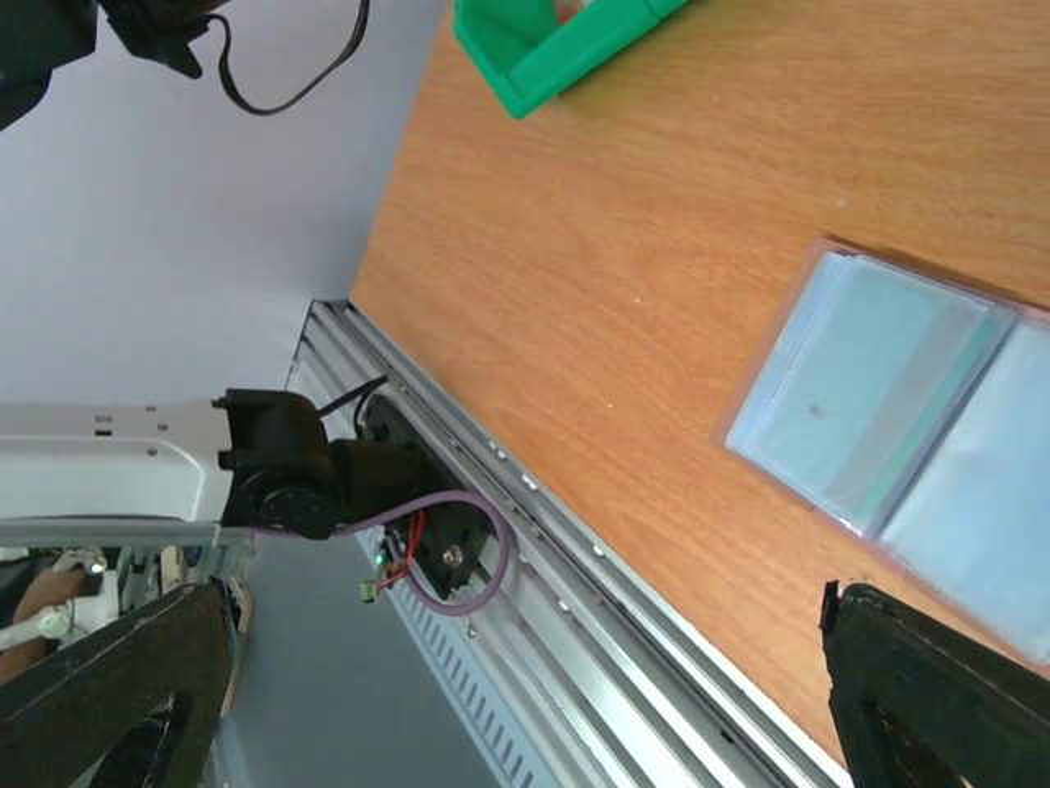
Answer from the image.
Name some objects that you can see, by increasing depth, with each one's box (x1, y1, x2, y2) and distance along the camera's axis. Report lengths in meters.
clear plastic case: [719, 243, 1050, 663]; 0.234 m
green plastic bin: [453, 0, 687, 118]; 0.421 m

